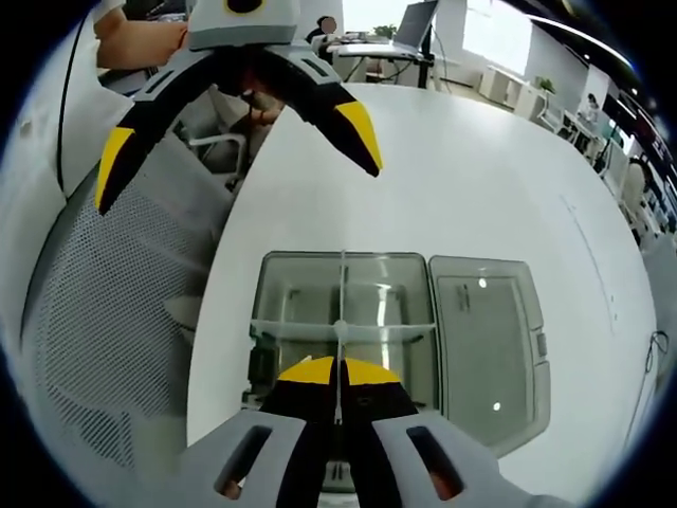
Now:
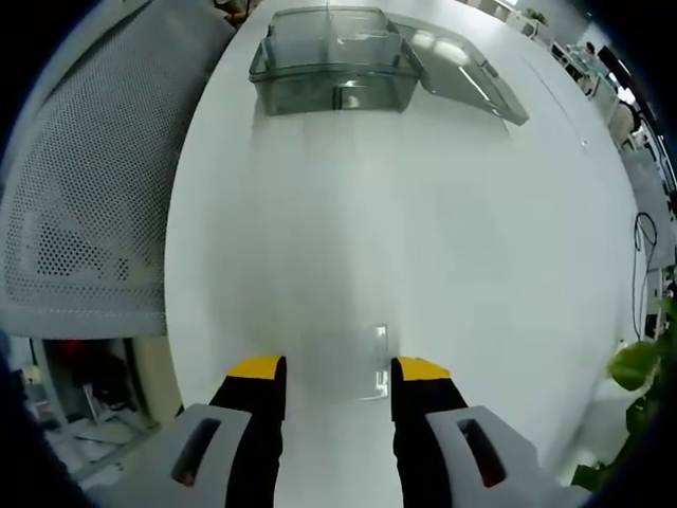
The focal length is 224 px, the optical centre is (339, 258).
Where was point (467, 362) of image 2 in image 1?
out of view
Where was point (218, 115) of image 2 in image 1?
[216, 420]
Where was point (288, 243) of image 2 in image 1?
out of view
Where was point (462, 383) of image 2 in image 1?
out of view
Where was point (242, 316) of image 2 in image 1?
out of view
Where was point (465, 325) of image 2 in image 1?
out of view
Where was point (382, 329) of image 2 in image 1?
out of view
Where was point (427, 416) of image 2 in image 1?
on the gripper
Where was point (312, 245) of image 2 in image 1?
out of view
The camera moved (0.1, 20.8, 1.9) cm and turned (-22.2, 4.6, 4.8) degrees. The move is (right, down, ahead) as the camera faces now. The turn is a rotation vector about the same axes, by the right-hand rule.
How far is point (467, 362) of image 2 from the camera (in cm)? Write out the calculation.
Match in image 1: out of view, so can't triangulate
Estimated depth ≈ 11.7 cm
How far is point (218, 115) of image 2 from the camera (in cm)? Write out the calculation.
Match in image 1: (216, 420)
Lens distortion: too large to triangulate
Estimated depth ≈ 14.3 cm
